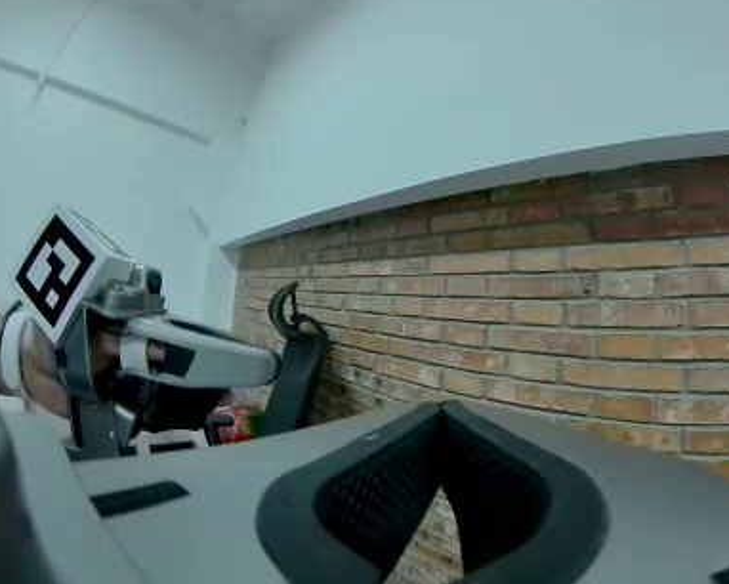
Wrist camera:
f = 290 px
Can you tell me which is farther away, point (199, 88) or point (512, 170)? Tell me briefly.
Of point (199, 88) and point (512, 170), the more distant from the viewpoint is point (199, 88).
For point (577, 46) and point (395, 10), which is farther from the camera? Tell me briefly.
Between point (577, 46) and point (395, 10), the greater distance from the camera belongs to point (395, 10).
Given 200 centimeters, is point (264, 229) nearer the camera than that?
yes
